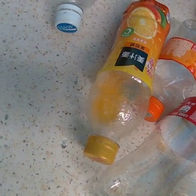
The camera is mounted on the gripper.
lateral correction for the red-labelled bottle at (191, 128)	10 centimeters to the right.
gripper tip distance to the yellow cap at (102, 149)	11 centimeters.
